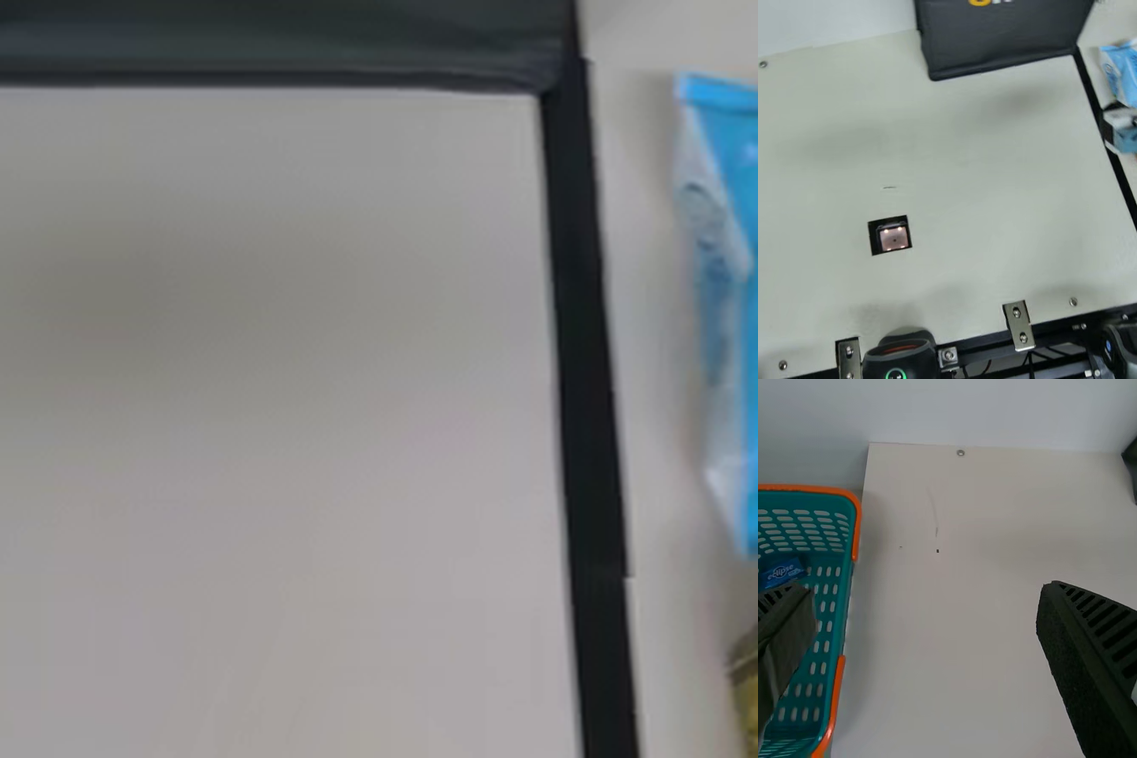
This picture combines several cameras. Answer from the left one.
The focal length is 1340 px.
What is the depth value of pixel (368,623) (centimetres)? Estimated at 38.5 centimetres.
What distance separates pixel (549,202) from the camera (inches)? Roughly 17.4 inches from the viewpoint.
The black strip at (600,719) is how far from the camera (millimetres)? 375 millimetres from the camera.
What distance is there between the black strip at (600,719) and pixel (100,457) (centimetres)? Just about 16.5 centimetres.
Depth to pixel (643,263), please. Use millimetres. It's about 433 millimetres away.
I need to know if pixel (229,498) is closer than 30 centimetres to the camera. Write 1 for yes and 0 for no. 0
